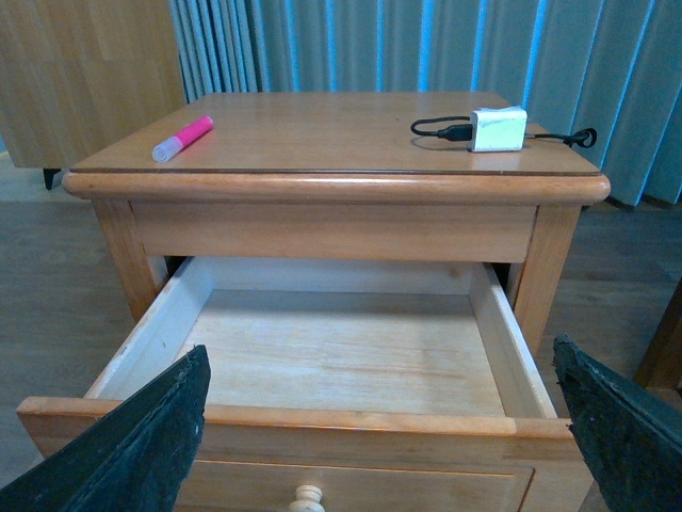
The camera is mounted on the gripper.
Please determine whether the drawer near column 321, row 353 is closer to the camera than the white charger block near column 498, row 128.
No.
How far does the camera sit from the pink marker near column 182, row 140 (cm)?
About 42.5 cm.
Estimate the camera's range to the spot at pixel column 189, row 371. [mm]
About 87 mm.
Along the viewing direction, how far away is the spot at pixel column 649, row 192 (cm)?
About 139.7 cm.
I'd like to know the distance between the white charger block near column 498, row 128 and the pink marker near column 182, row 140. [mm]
About 305 mm.
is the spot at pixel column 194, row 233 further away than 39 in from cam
No.
